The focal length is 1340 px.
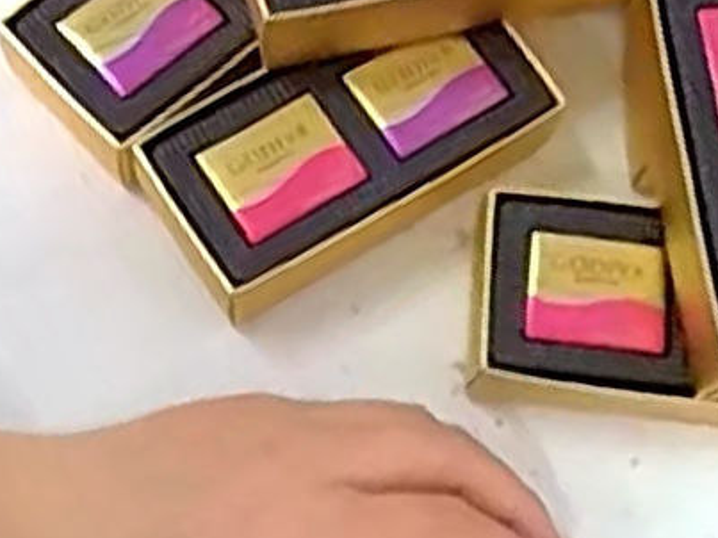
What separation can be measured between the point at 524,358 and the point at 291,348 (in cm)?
7.1

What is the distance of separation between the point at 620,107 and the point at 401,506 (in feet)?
0.523

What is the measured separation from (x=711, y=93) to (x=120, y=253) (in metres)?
0.177

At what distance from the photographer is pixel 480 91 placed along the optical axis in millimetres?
393

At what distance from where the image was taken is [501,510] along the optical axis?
0.340 m

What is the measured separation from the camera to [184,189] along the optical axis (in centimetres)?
37.6

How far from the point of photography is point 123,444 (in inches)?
13.66

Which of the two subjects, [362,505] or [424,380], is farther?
[424,380]

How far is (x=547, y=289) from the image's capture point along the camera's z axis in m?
0.374

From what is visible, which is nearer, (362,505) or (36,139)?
(362,505)

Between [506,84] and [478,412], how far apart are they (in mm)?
96

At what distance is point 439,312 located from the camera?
403 millimetres

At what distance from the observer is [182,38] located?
0.389 meters

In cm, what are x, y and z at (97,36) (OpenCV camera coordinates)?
(-7.6, -6.8, 38.8)

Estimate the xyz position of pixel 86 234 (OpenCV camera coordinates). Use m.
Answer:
(-0.083, -0.011, 0.407)

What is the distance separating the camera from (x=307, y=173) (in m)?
0.380

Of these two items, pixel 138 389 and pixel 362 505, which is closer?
pixel 362 505

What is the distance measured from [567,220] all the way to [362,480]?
4.03 inches

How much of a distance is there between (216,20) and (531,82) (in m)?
0.094

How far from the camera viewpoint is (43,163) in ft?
1.348

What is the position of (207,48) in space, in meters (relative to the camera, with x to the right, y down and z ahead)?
(-0.044, -0.064, 0.389)
